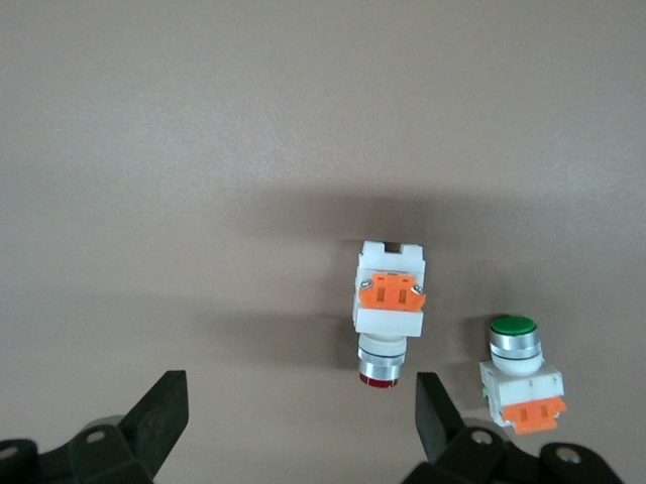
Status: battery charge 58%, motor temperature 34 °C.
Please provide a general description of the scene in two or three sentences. Two push-button components with white and orange bodies and metallic collars lie on a plain, light greyish surface, one with a red end and the other with a green end. Two black gripper fingers are visible along the lower edge of the photo. Soft shadows fall across the surface around the components.
Next, the distance between the green cap near (514, 326) and the red button near (389, 313). A rough figure will do. approximately 8 cm
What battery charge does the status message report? 58%
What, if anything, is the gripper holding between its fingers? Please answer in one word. Nothing
